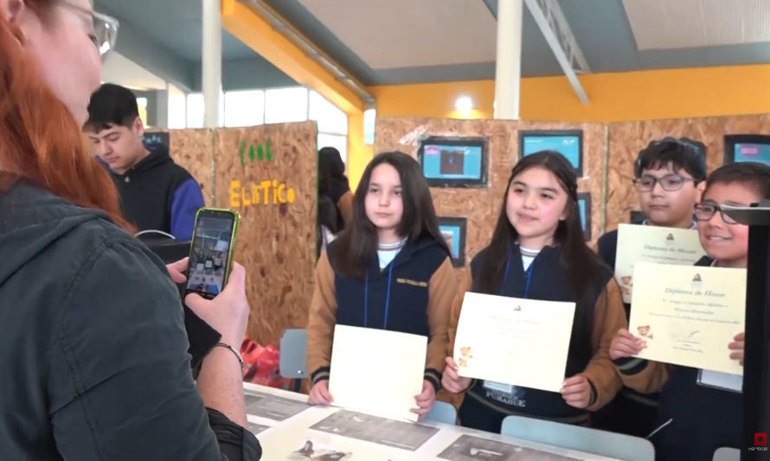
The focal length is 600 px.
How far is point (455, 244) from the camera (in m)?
4.066
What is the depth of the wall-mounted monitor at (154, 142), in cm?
501.2
